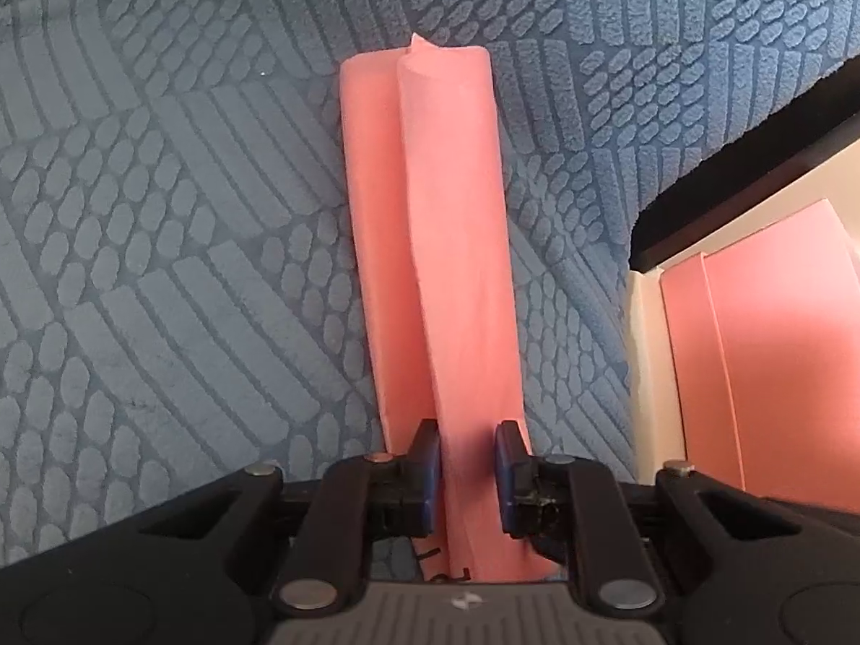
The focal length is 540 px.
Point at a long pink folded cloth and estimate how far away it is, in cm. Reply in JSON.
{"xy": [430, 258], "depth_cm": 14.5}
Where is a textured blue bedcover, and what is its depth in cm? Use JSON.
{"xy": [109, 215], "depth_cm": 10.7}
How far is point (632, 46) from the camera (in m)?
0.211
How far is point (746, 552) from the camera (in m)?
0.063
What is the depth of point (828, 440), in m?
0.212
